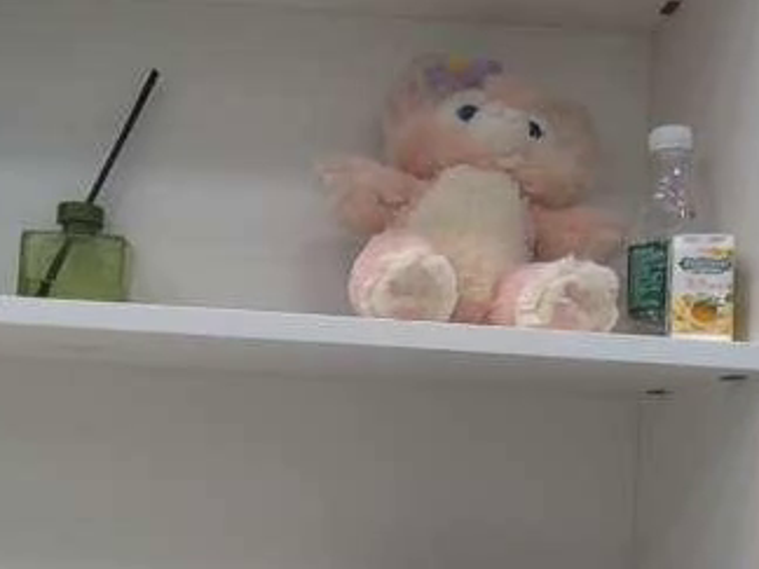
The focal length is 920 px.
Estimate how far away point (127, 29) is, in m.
0.839
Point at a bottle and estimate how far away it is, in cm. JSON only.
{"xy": [69, 263], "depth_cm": 79.2}
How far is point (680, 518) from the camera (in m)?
0.738
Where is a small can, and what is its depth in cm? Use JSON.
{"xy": [703, 270], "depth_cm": 63.9}
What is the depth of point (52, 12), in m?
0.836
